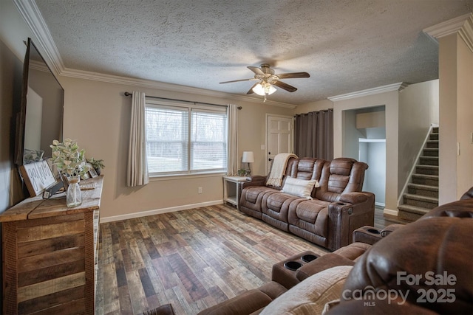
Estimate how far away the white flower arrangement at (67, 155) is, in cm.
155.4
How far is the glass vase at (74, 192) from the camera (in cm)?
150.3
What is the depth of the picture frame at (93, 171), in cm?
300.7
